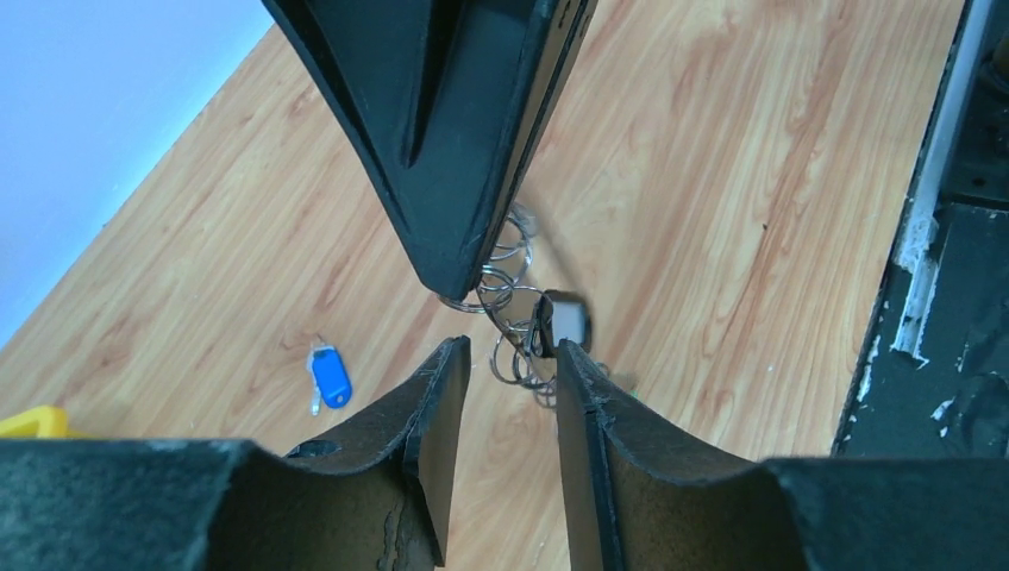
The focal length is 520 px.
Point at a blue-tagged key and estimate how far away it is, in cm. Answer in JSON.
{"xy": [327, 369], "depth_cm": 37.9}
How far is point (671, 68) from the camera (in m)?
0.417
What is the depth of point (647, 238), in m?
0.354
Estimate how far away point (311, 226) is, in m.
0.462
